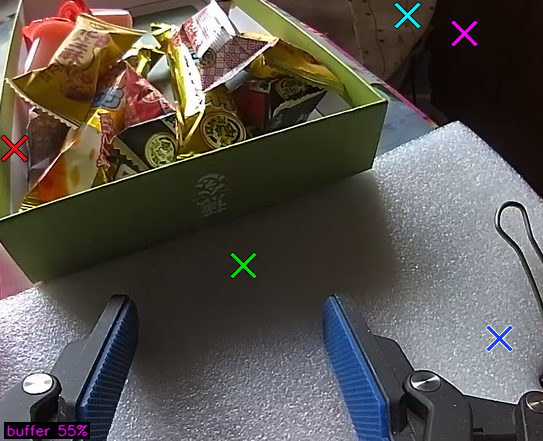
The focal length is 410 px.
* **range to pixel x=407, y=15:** 57 cm
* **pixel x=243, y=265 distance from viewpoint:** 14 cm
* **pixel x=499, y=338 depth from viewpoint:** 13 cm
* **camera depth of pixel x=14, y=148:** 15 cm
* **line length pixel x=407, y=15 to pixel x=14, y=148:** 61 cm
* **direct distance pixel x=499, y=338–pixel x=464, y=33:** 77 cm
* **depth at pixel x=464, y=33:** 70 cm
